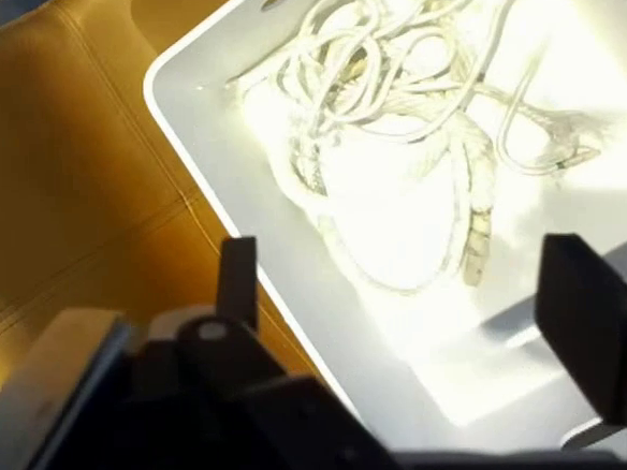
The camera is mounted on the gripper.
The camera sees the spot at pixel (356, 40) at a depth of 25 in.
Measured point to point, the spot at pixel (198, 207) and the spot at pixel (311, 282) are 5 in apart.
Of the spot at pixel (47, 219) and the spot at pixel (198, 207), the one nearer the lens is the spot at pixel (47, 219).
Measured point to point, the spot at pixel (395, 236) and the spot at pixel (47, 219) are 11 in apart.
The camera's distance to the spot at pixel (578, 42) comes out to 24 in.
Along the camera's viewing axis, the spot at pixel (445, 91) is 25 in out.
Along the camera's viewing axis, the spot at pixel (395, 236) is 26 in out.
The distance from the camera to the spot at pixel (311, 282) is 25 in.
